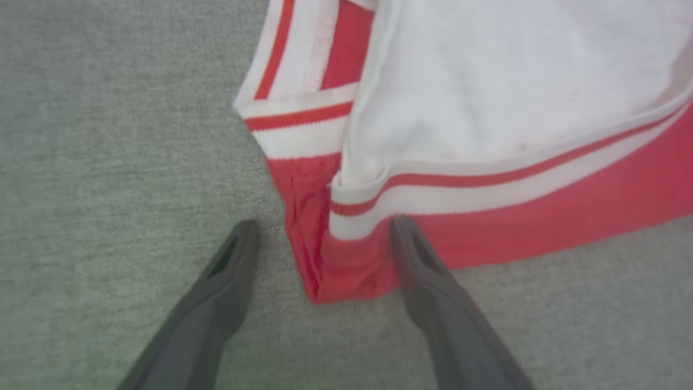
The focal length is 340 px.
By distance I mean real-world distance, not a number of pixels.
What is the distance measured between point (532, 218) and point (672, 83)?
0.250 feet

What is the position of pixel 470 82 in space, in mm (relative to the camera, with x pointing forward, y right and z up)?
(107, 39, 35)

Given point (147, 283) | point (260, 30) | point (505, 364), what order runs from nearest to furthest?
point (505, 364)
point (147, 283)
point (260, 30)

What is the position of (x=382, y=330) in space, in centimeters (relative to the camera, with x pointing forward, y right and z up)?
(9.2, 1.0, -3.7)

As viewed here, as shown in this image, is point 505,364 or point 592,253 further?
point 592,253

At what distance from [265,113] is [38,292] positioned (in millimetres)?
77

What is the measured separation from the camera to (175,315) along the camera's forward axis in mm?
70

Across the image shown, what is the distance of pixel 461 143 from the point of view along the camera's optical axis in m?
0.102

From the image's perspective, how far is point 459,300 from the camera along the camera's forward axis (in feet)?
0.239

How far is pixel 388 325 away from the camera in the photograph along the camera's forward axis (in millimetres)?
93

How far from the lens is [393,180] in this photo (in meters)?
0.099

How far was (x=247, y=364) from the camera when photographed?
8.7 centimetres

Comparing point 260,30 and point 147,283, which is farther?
point 260,30

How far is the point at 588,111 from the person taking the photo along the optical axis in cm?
11.0

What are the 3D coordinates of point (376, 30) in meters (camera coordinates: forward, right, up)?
(0.109, 0.010, 0.053)

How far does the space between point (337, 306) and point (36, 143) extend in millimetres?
97

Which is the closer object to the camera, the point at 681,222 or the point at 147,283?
the point at 147,283

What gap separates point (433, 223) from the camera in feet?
0.331

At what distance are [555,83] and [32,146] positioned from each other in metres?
0.161

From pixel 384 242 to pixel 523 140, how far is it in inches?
2.14

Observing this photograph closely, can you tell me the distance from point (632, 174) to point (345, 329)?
0.348ft

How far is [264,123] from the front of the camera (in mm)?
100

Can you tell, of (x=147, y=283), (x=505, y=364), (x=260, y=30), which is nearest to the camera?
(x=505, y=364)
